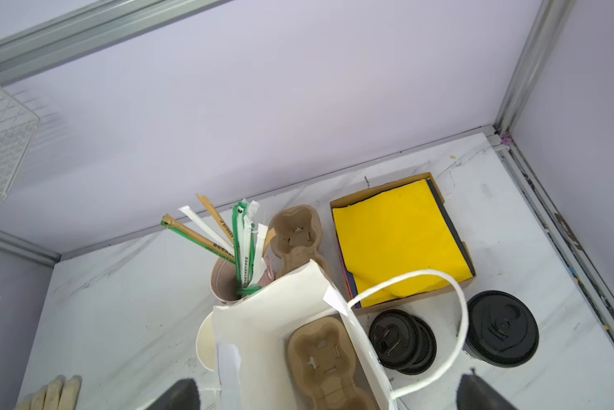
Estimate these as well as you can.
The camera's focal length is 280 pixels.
> Which side of the image would the takeout coffee move toward on its way to the cardboard cup carrier, the left or the right?
Left
> To be placed on the cardboard cup carrier, does the takeout coffee have to go down or up in the frame?
Down
